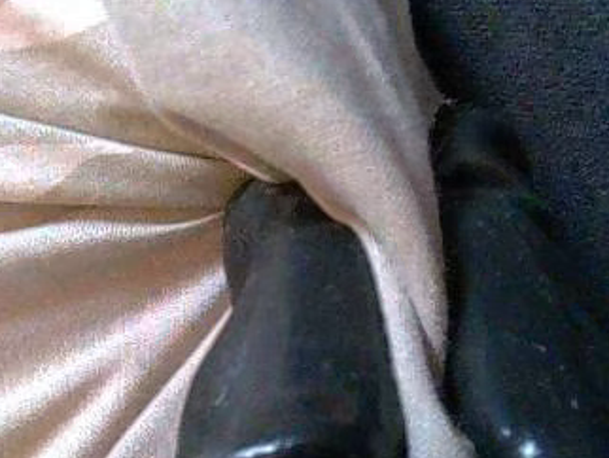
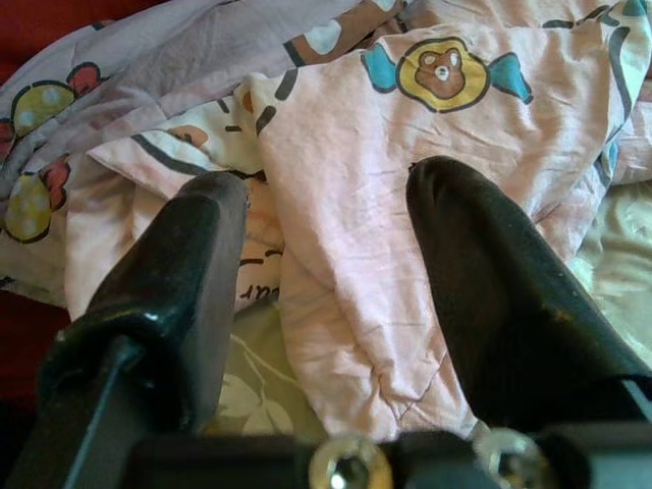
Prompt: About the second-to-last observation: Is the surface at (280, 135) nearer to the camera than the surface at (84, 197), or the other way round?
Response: surface at (280, 135)

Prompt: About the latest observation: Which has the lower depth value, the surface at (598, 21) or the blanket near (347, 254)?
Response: blanket near (347, 254)

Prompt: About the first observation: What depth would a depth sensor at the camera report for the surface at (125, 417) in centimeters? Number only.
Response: 9

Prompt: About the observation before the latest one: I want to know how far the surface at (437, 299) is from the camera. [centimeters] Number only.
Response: 6

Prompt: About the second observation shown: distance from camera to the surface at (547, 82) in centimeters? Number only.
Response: 31

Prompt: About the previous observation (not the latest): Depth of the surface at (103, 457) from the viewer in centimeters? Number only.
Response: 9

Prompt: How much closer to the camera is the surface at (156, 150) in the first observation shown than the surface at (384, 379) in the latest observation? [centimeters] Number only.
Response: 16

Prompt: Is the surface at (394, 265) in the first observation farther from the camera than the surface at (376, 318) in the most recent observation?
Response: no

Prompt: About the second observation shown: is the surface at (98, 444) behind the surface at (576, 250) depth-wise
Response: no

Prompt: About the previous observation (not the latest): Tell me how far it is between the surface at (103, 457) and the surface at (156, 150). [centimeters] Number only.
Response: 4

